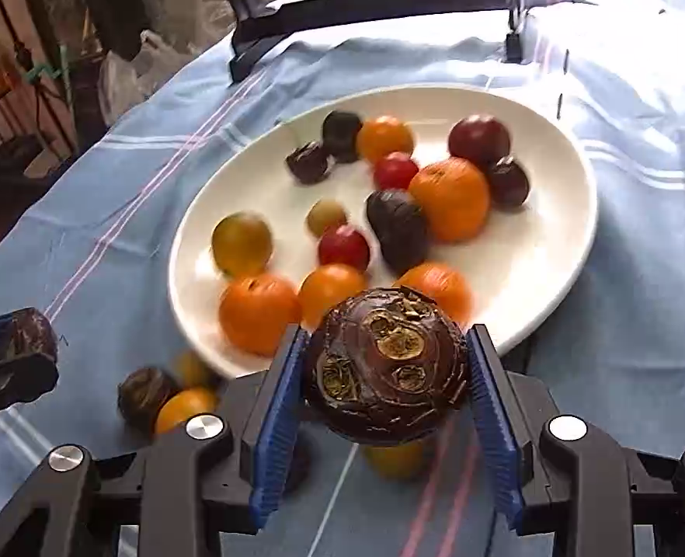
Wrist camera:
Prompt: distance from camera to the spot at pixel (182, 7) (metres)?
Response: 1.380

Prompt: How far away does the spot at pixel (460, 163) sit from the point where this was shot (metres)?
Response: 0.253

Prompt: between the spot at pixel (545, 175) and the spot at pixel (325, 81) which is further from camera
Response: spot at pixel (325, 81)

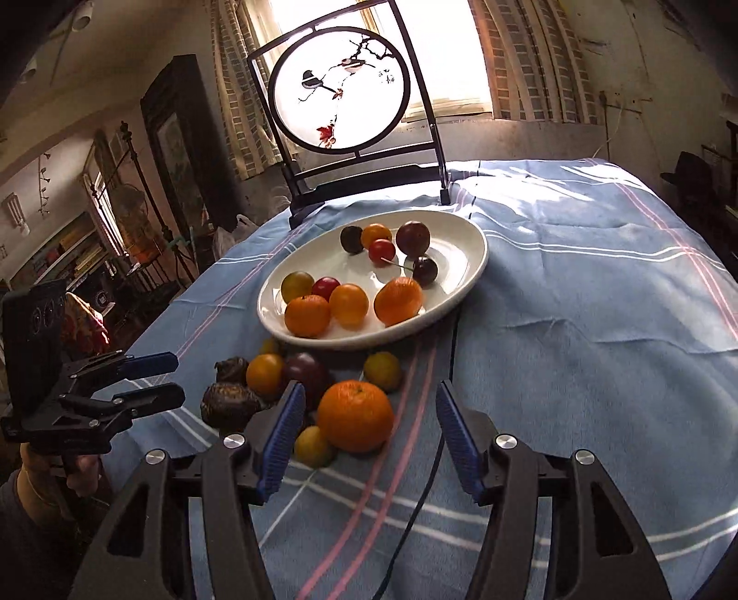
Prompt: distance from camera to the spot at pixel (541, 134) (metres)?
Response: 0.826

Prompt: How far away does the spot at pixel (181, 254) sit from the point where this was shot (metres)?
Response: 1.847

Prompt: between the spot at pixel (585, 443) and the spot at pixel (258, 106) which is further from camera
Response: spot at pixel (258, 106)

